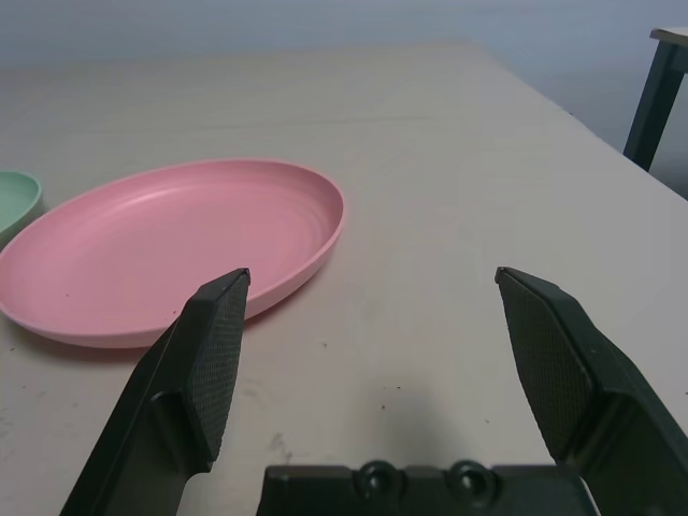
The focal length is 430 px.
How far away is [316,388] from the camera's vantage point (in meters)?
0.19

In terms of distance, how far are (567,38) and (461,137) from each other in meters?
0.58

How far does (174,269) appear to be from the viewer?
0.829 feet

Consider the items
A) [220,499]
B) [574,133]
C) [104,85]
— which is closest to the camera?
[220,499]

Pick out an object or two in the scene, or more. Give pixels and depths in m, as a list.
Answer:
- pink plate [161, 246]: 0.272 m

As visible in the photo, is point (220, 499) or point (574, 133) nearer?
point (220, 499)

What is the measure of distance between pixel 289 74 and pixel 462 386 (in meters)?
0.56

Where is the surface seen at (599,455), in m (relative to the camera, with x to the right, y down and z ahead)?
(0.050, 0.038, 0.080)

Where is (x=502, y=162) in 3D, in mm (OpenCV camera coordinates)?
(138, -79, 356)

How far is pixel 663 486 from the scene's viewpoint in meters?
0.07

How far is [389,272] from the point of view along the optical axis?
0.812 ft

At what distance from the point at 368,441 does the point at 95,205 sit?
0.798 ft

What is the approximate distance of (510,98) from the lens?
0.49 m

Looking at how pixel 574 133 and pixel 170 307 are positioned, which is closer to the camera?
pixel 170 307

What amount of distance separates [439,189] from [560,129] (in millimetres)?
180

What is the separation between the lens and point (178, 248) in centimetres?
27.0

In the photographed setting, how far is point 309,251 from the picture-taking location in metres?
0.25

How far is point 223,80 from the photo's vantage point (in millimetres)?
616
